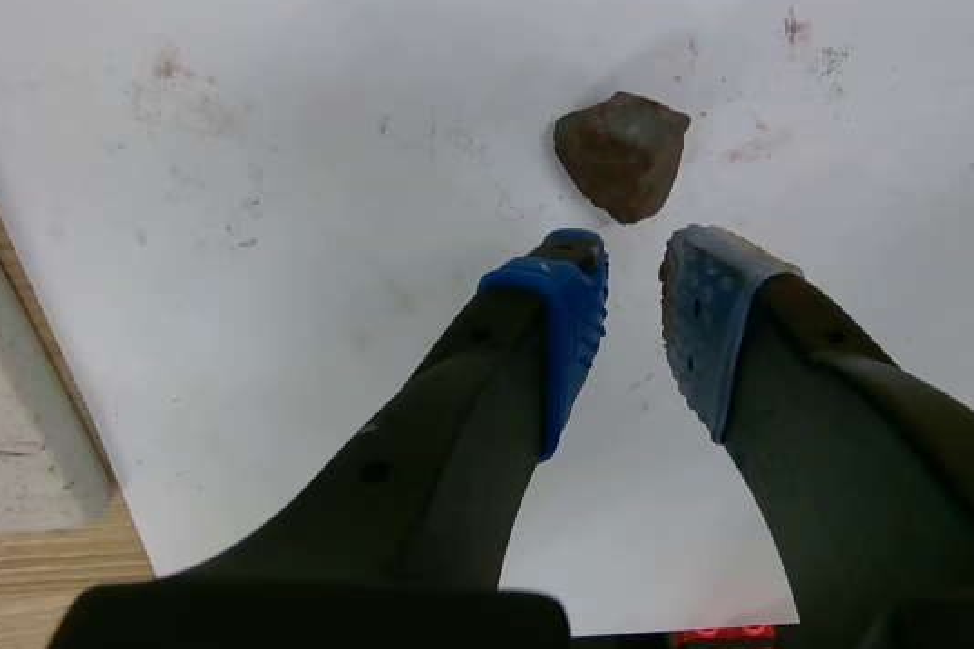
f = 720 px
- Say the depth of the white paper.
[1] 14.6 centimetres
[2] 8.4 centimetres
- 1
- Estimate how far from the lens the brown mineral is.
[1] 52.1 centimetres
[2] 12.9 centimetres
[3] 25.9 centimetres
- 2
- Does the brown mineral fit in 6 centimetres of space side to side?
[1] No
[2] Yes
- 2
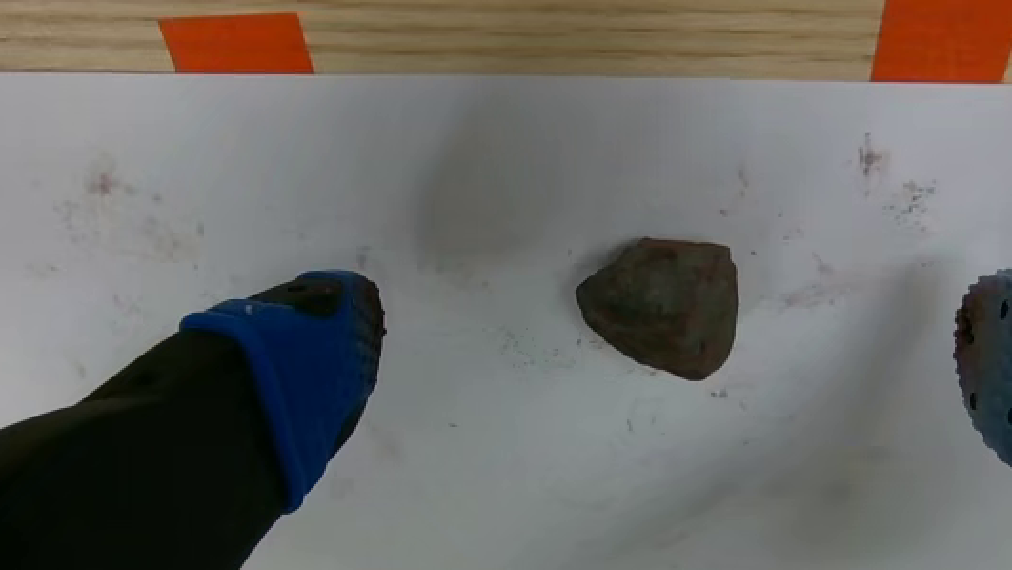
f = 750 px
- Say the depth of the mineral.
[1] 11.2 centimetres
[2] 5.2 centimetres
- 1
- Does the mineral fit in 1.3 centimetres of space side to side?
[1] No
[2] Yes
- 1
